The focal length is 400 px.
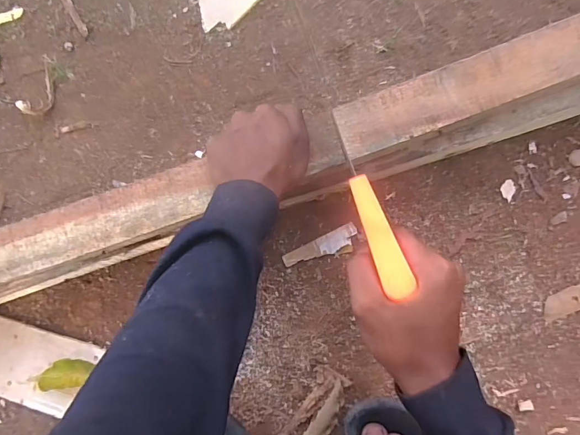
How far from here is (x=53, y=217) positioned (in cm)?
44.6

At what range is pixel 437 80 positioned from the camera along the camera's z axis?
0.399m

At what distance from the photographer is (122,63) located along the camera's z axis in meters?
0.558

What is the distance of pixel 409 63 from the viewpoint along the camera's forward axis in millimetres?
497

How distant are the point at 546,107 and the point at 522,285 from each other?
7.86 inches

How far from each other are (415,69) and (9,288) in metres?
0.579

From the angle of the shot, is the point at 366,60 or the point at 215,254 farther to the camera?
the point at 366,60

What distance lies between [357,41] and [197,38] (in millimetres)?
215

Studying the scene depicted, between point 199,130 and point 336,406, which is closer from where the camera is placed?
point 336,406

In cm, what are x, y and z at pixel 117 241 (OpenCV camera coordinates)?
(-18.4, 2.5, 43.6)

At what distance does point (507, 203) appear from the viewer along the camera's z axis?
1.531ft

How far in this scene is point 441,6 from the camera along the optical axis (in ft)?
1.615

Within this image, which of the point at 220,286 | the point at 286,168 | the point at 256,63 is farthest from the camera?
the point at 256,63

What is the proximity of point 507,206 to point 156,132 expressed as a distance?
0.454m

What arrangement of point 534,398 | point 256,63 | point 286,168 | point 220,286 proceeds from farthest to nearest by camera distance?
point 256,63
point 534,398
point 286,168
point 220,286

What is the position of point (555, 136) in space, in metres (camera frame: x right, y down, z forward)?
(0.313, -0.095, 0.464)

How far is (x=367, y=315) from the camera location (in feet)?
0.911

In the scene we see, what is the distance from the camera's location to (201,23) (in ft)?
1.780

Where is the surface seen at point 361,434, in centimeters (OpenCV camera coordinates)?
(8.1, 24.6, 45.6)

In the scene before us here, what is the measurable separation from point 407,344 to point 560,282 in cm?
29.2

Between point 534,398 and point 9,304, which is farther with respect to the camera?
point 9,304

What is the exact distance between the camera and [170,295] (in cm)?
29.2

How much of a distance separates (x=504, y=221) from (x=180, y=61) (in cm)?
46.1
